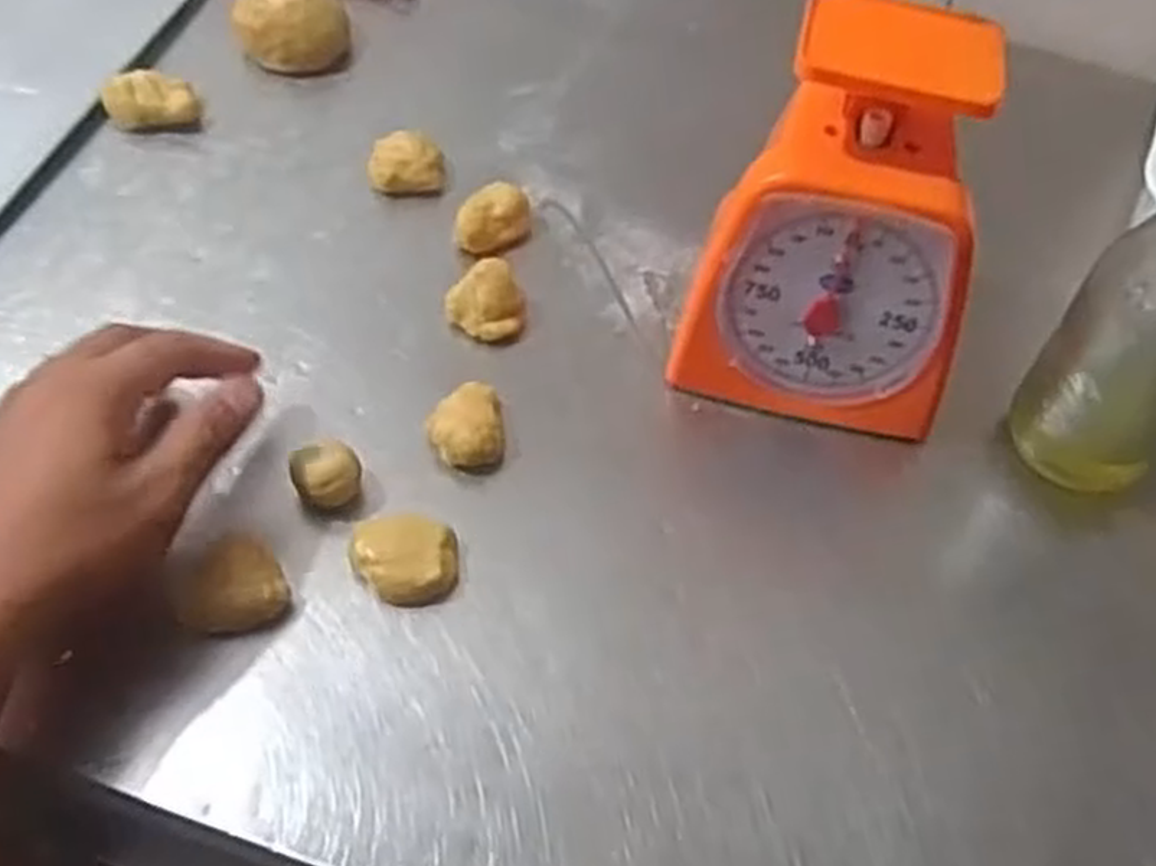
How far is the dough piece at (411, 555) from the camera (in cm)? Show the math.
Edges: (350, 560), (461, 560)
Real size: about 4.5 cm
Size in pixels = 461 - 350 = 111 px
Focal length: about 1150 px
Distance = focal length * real size / size in pixels = 1150 * 4.5 / 111 = 46.6 cm
